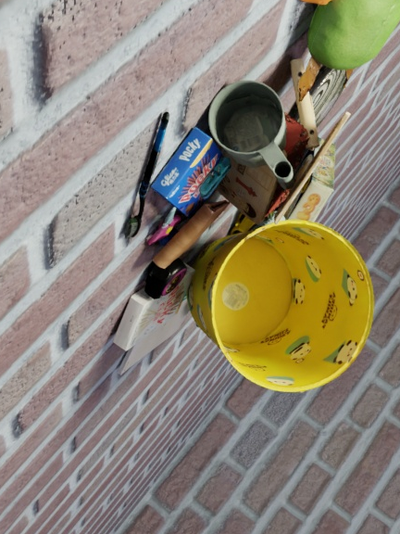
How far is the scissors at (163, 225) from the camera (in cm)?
102.1
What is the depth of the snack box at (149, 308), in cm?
123.6
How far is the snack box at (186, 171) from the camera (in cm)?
101.1
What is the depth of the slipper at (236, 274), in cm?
148.8
